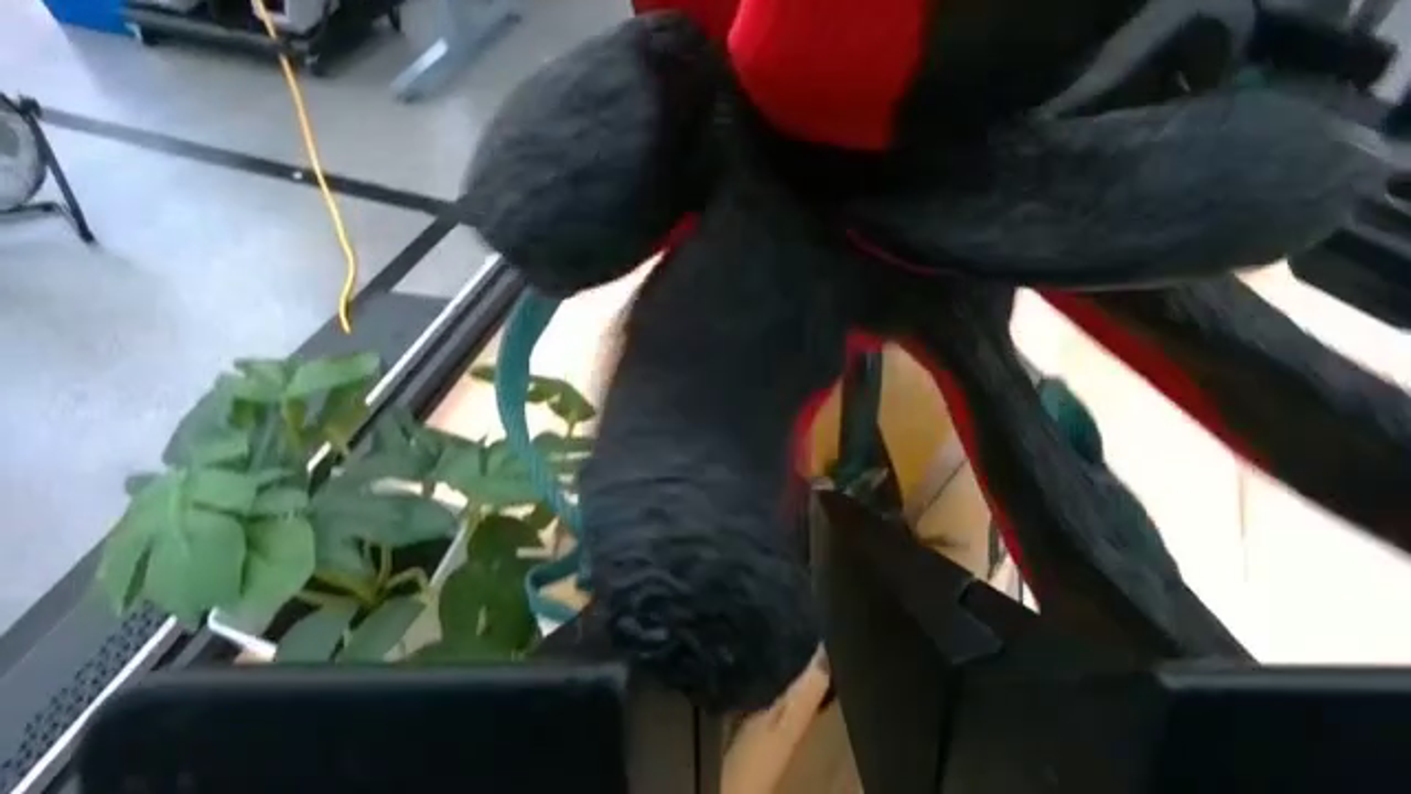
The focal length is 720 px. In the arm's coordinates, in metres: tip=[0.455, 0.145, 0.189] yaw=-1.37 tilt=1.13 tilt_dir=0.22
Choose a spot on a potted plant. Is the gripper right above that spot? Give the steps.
Potted plant: pixel (300, 532)
Going straight down, the gripper lands at: (778, 528)
Error right in the picture ≈ -0.122 m
Error up in the picture ≈ 0.043 m
Picture right, in the arm's axes = (cos(yaw), sin(yaw)) = (cos(-1.37), sin(-1.37)) = (0.199, -0.980)
Picture up, in the arm's axes = (-sin(yaw), cos(yaw)) = (0.980, 0.199)
Move = error right × picture right + error up × picture up = -0.122 × (0.199, -0.980) + 0.043 × (0.980, 0.199) = (0.018, 0.128) m
Target = tip + move = (0.455, 0.145) + (0.018, 0.128) = (0.473, 0.273) m
Distance to move = √(0.018² + 0.128²) = 0.129 m
Lined up (within 0.02 m)? 0.129 ≥ 0.02, so no
